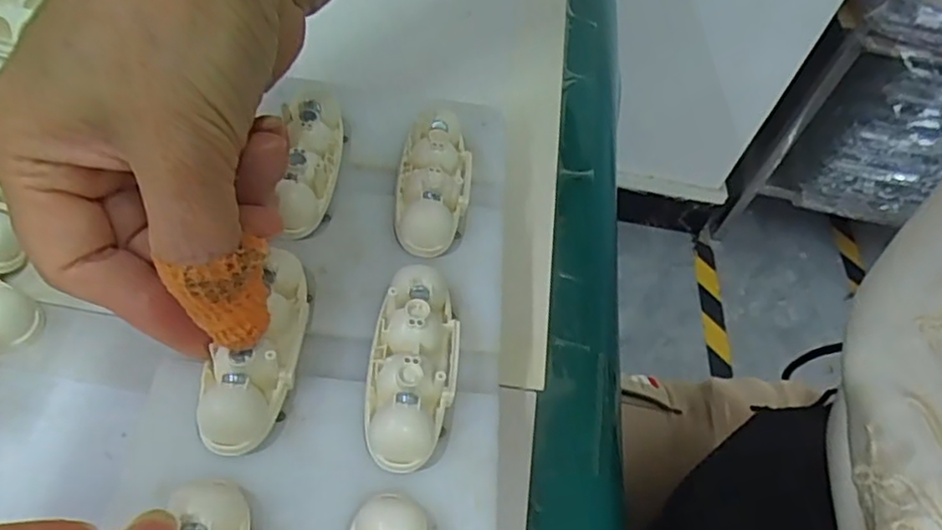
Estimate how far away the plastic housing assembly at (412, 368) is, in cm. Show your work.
Edges: (427, 265), (400, 472)
Physical span ≈ 6.1 cm
Span in the image = √((427 - 400)² + (472 - 265)²) = 209 px
Focal length ≈ 660 px
Depth = focal length · physical span / span in the image = 660 · 6.1 / 209 = 19.3 cm
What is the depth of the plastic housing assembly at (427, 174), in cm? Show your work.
Edges: (440, 109), (427, 258)
Physical span ≈ 5.3 cm
Span in the image = √((440 - 427)² + (258 - 109)²) = 150 px
Depth = focal length · physical span / span in the image = 660 · 5.3 / 150 = 23.3 cm
